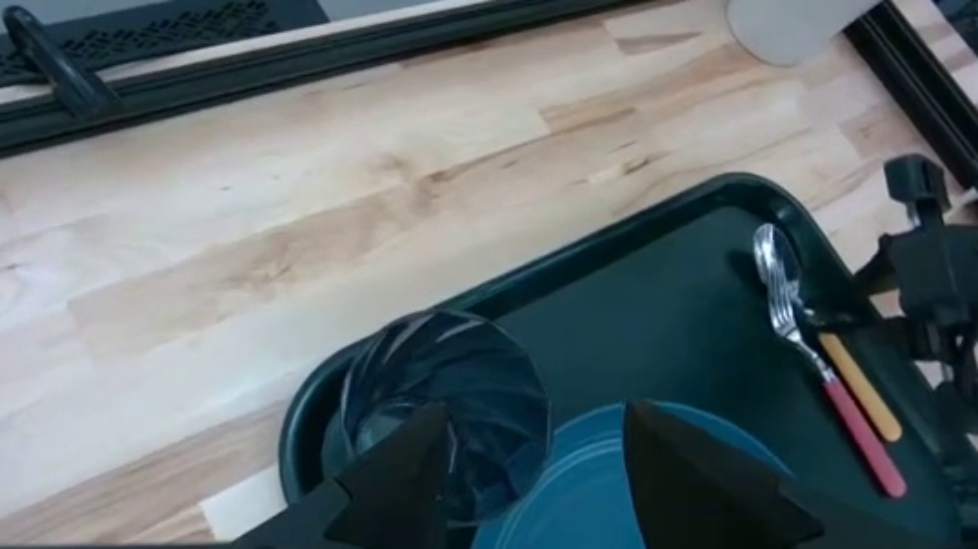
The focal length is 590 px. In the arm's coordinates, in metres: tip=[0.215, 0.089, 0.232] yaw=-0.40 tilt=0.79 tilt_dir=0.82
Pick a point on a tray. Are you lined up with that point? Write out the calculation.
Tray: pixel (631, 311)
Where the gripper would land, going straight down: (355, 517)
Error right in the image ~ 0.185 m
Error up in the image ~ 0.146 m
Image right, in the arm's axes = (cos(yaw), sin(yaw)) = (cos(-0.40), sin(-0.40)) = (0.921, -0.389)
Image up, in the arm's axes = (-sin(yaw), cos(yaw)) = (0.389, 0.921)
Move = error right * image right + error up * image up = 0.185 * (0.921, -0.389) + 0.146 * (0.389, 0.921) = (0.227, 0.063) m
Target = tip + move = (0.215, 0.089) + (0.227, 0.063) = (0.442, 0.152) m
Length of the move = sqrt(0.227**2 + 0.063**2) = 0.236 m
Lined up (within 0.02 m)? 0.236 >= 0.02, so no
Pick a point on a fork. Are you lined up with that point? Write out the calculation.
Fork: pixel (780, 308)
Where the gripper would land, going straight down: (355, 517)
Error right in the image ~ 0.319 m
Error up in the image ~ 0.164 m
Image right, in the arm's axes = (cos(yaw), sin(yaw)) = (cos(-0.40), sin(-0.40)) = (0.921, -0.389)
Image up, in the arm's axes = (-sin(yaw), cos(yaw)) = (0.389, 0.921)
Move = error right * image right + error up * image up = 0.319 * (0.921, -0.389) + 0.164 * (0.389, 0.921) = (0.358, 0.027) m
Target = tip + move = (0.215, 0.089) + (0.358, 0.027) = (0.573, 0.116) m
Length of the move = sqrt(0.358**2 + 0.027**2) = 0.359 m
Lined up (within 0.02 m)? 0.359 >= 0.02, so no
